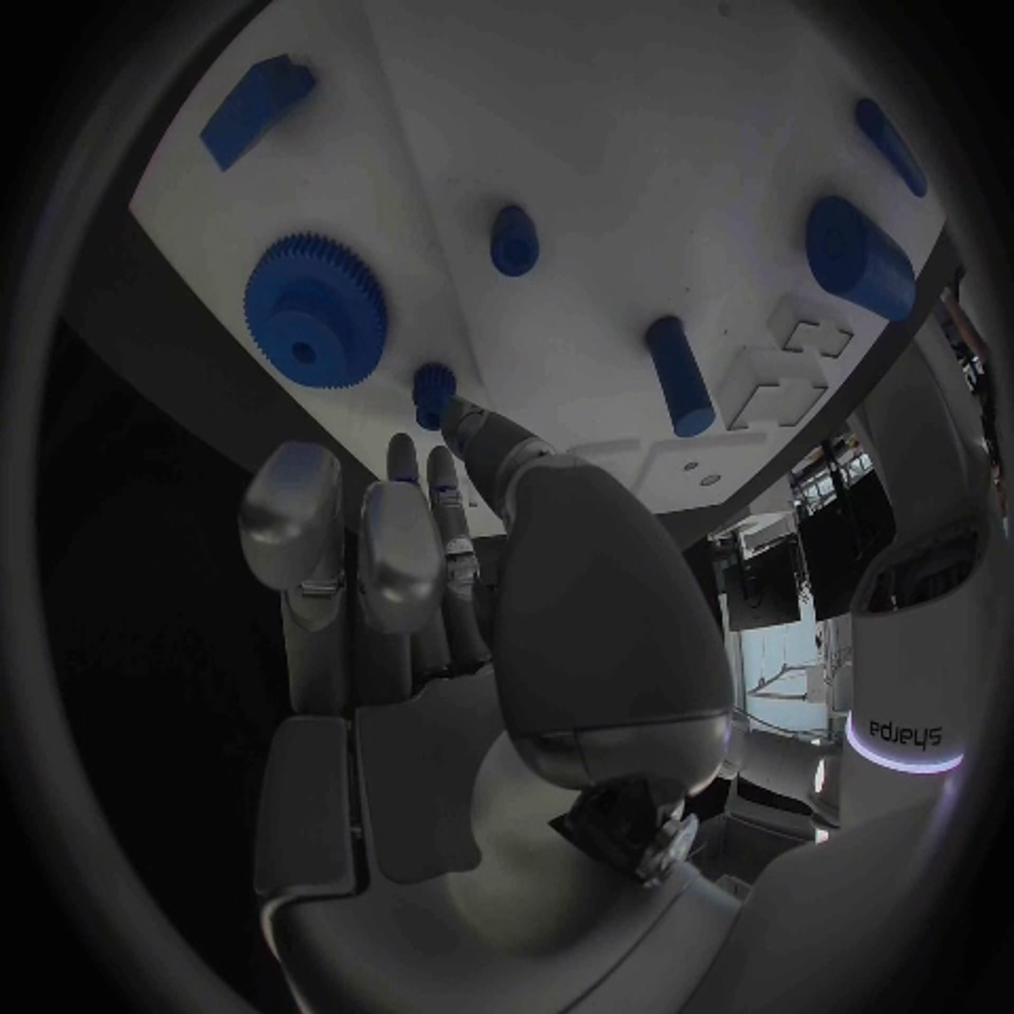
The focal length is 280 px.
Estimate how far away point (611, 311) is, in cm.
9.4
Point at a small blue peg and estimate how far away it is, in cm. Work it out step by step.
Location: (434, 391)
Edge pixels: (412, 396), (453, 396)
Apparent size = 453 - 412 = 41 px
True size ≈ 2.0 cm
Depth = focal length · true size / apparent size = 280 · 2.0 / 41 = 13.7 cm
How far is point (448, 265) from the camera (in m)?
0.078
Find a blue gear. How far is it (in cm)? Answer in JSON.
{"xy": [313, 307], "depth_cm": 7.8}
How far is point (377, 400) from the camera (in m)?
0.148
